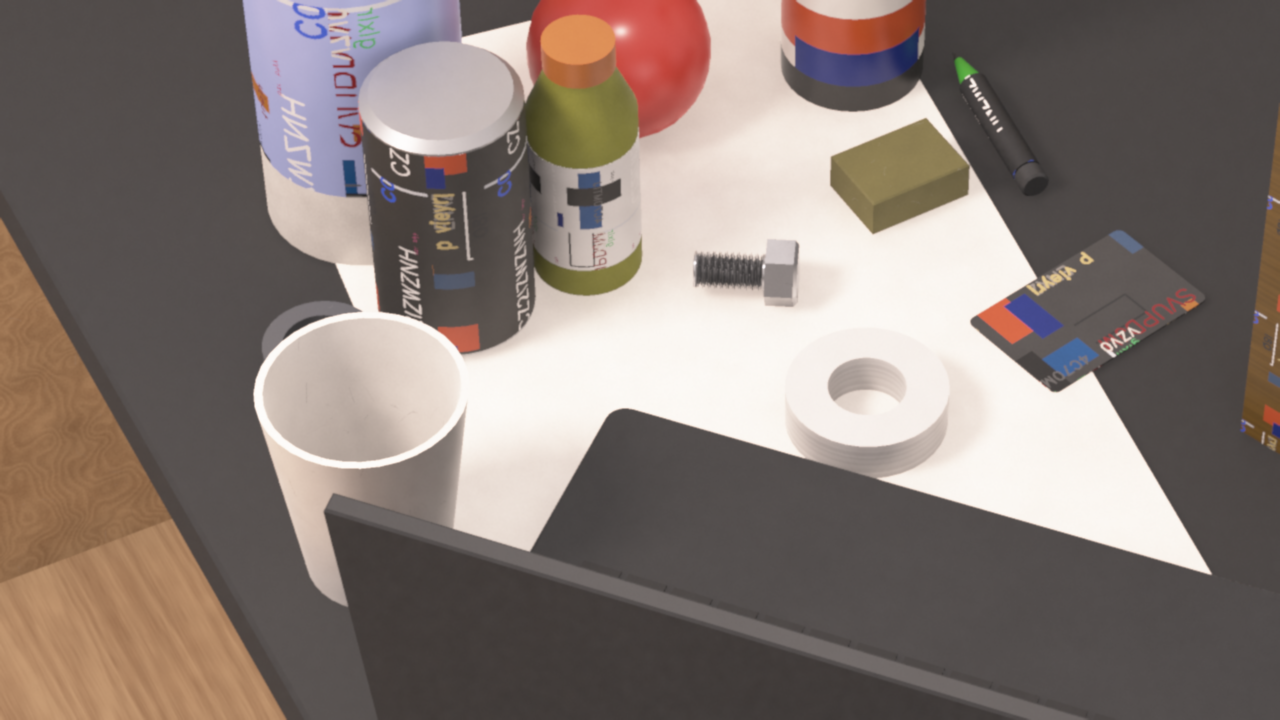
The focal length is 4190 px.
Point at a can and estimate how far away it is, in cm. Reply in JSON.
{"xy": [449, 192], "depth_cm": 165.6}
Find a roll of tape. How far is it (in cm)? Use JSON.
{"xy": [873, 370], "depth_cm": 170.1}
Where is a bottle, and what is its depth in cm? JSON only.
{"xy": [583, 161], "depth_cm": 169.5}
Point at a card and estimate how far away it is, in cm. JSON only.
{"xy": [1087, 311], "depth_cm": 173.7}
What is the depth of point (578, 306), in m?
1.747
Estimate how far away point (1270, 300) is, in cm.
163.1
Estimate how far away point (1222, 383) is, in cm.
171.0
